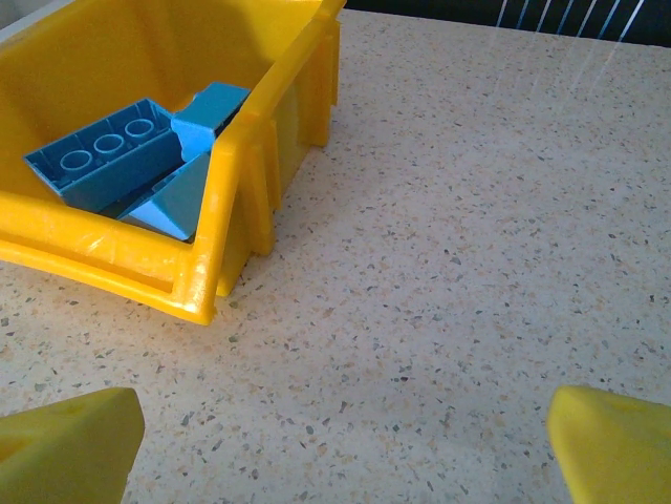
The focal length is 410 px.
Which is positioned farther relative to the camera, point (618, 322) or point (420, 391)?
point (618, 322)

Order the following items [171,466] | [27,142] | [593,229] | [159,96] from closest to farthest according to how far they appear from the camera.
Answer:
[171,466]
[27,142]
[593,229]
[159,96]

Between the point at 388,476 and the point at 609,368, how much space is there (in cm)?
10.8

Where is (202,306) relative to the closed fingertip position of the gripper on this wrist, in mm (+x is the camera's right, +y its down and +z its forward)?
(-51, -16, 58)

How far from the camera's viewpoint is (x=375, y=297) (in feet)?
0.636

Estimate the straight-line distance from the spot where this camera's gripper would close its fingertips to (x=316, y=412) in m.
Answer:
0.074

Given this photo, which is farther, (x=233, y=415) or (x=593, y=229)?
(x=593, y=229)

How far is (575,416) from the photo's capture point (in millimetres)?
83

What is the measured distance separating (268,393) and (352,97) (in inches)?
8.62

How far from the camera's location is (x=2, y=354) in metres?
0.172

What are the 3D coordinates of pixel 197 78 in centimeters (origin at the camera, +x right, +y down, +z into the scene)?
(-9.3, -11.8, 27.1)

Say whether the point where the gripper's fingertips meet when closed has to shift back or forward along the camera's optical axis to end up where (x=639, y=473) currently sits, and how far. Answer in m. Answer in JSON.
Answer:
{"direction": "back", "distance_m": 0.026}

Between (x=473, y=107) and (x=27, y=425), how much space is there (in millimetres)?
301

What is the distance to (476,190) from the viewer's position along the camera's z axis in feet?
0.789

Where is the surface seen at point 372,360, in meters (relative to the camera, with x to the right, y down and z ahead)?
(0.015, 0.044, 0.175)

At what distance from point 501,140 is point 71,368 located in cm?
27.1

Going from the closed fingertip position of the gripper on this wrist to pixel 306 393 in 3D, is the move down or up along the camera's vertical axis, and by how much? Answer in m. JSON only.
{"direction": "down", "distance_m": 0.021}

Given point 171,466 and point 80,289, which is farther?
point 80,289

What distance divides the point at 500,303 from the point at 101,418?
0.552 feet

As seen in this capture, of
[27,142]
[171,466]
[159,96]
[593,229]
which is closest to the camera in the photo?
[171,466]

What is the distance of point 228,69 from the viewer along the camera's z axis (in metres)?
0.262

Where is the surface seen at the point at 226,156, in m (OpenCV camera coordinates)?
(-0.037, -0.033, 0.137)

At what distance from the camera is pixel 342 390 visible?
16.7cm

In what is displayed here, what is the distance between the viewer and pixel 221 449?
152 mm

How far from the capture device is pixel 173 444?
5.99 inches

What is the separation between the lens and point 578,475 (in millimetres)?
83

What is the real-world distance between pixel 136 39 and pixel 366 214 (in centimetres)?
16.2
